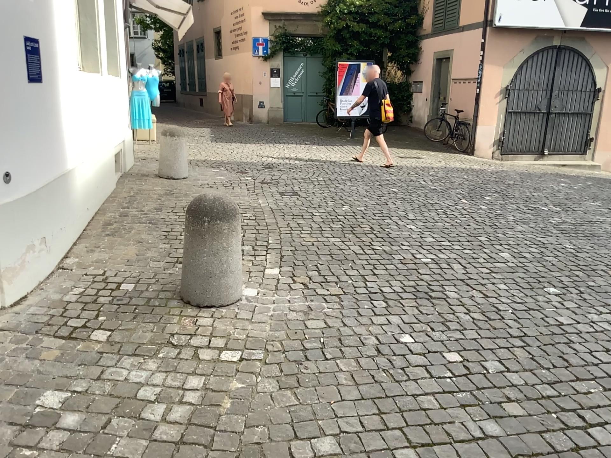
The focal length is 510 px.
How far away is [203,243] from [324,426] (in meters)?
1.37

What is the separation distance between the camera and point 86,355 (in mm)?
2529

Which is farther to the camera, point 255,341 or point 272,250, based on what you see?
point 272,250

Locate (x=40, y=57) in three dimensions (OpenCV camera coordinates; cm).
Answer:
(-172, -114, 337)

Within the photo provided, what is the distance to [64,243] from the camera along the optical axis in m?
3.72

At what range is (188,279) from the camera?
10.3 ft

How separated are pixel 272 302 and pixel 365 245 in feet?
4.96

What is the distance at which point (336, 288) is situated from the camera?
3.54 metres

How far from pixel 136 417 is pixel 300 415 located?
0.69m

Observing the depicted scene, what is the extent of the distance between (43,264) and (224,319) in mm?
1284

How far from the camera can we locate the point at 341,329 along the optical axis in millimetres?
2951

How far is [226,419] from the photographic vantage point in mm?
2133

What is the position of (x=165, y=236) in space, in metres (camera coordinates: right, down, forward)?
(-1.18, 0.06, 4.43)

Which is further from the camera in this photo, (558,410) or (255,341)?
(255,341)

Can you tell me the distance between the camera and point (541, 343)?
9.70 feet

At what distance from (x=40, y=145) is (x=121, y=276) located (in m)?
1.00

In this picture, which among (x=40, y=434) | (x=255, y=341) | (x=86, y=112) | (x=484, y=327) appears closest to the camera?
(x=40, y=434)

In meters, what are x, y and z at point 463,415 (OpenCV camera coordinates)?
(0.73, 0.83, 2.27)

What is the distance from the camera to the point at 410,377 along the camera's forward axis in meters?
2.53

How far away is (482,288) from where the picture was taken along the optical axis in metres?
3.72

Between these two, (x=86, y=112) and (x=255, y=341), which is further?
(x=86, y=112)

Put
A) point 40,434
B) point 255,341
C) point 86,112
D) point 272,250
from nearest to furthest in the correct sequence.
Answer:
point 40,434, point 255,341, point 272,250, point 86,112

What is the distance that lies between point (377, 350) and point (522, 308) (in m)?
1.30
